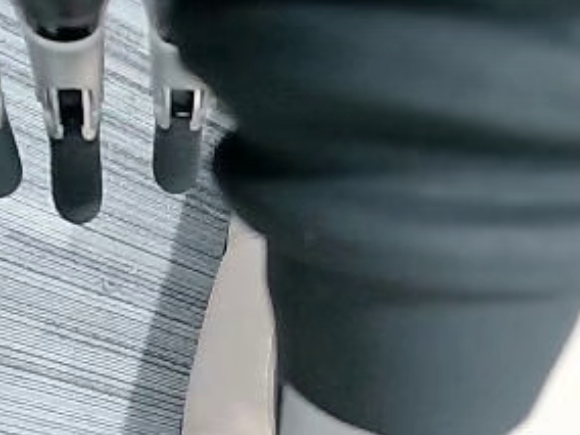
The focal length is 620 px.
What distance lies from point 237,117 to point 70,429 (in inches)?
20.95

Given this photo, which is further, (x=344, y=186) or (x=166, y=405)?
(x=166, y=405)

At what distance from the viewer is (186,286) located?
629 mm

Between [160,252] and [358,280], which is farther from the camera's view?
[160,252]

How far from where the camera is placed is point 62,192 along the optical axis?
0.603ft

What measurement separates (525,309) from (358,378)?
0.63 inches

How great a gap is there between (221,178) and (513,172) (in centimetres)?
2.6

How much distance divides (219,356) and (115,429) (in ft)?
0.422

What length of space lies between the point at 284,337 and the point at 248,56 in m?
0.029

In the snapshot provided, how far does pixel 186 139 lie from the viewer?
6.84 inches

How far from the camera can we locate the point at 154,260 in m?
0.614

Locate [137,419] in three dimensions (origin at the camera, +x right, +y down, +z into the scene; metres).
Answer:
(-0.143, 0.191, 0.556)

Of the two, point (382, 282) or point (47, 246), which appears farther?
point (47, 246)

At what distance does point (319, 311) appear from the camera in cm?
6.1

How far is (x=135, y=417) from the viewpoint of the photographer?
21.87 inches

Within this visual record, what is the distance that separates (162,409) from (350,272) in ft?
1.845

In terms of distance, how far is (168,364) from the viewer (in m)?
0.592

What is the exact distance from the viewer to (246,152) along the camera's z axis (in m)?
0.061

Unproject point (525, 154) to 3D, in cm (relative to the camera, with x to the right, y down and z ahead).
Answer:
(1.8, -0.5, 5.5)

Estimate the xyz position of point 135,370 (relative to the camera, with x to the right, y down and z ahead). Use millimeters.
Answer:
(-148, 146, 569)

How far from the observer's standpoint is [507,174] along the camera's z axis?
56mm
